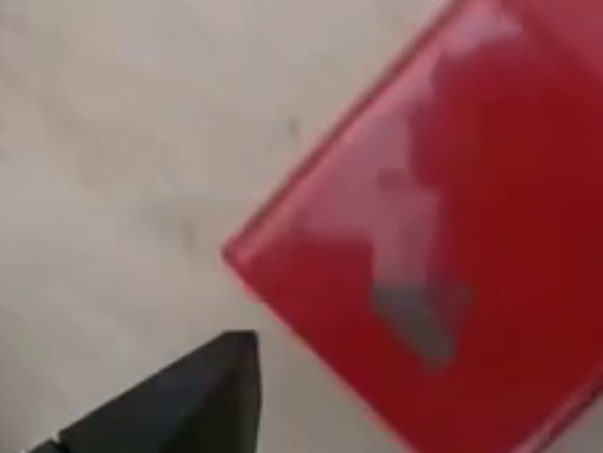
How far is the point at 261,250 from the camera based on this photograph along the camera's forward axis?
0.101m

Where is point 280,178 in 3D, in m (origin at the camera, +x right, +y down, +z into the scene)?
(-0.003, -0.007, 0.132)

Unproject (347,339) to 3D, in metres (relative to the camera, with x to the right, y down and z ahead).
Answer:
(0.005, 0.013, 0.098)

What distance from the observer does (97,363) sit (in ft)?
0.466

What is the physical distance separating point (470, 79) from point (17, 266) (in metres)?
0.085

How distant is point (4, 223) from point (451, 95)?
0.082 meters

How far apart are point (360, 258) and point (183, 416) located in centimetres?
2.9

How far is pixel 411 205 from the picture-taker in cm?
9.6

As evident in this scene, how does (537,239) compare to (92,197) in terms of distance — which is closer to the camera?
(537,239)

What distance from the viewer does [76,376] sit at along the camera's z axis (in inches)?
5.64

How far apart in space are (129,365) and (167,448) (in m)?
0.069

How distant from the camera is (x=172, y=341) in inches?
5.47

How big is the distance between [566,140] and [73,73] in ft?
0.265

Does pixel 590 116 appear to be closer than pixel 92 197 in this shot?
Yes

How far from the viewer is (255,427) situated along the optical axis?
0.103m

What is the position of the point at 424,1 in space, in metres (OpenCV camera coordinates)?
(0.018, -0.033, 0.125)

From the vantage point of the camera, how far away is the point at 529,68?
0.300 feet

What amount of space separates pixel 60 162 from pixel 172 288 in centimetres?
2.7

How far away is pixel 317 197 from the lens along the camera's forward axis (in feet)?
0.325

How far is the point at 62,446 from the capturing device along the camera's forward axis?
0.074 meters

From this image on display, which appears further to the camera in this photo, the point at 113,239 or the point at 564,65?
the point at 113,239
